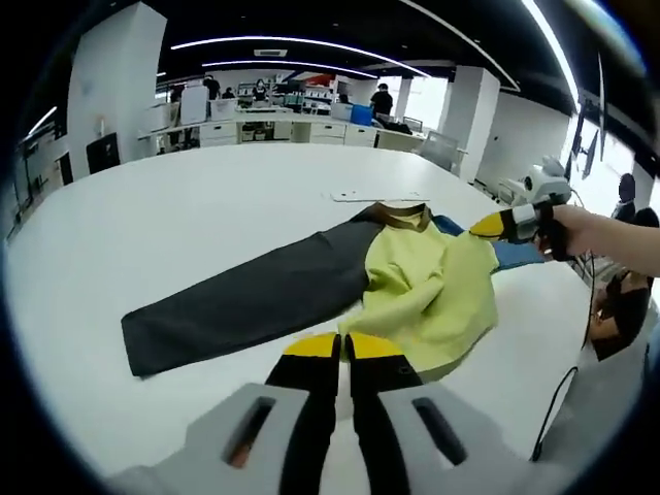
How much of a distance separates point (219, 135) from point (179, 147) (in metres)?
1.01

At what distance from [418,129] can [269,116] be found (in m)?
3.19

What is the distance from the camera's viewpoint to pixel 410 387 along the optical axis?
6.0 centimetres

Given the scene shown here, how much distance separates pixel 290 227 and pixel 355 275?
0.15 meters

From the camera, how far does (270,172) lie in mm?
562

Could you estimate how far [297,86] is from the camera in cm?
462.8

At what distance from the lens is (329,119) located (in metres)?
2.43

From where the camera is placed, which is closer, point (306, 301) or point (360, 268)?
point (306, 301)

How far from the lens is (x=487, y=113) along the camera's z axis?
10.015 feet

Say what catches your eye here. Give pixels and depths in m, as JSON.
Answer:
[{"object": "large white bench", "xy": [206, 216], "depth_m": 0.353}]

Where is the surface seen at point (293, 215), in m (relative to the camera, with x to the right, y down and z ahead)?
(-0.087, -0.049, 0.397)

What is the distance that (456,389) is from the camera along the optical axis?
0.17 metres

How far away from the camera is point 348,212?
1.428ft

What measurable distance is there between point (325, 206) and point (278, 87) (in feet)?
19.61

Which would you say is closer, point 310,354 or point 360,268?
point 310,354

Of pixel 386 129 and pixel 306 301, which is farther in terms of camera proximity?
pixel 386 129

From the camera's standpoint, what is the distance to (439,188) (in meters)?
0.70

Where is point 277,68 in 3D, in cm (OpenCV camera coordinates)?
(-179.9, -500.9, 463.1)
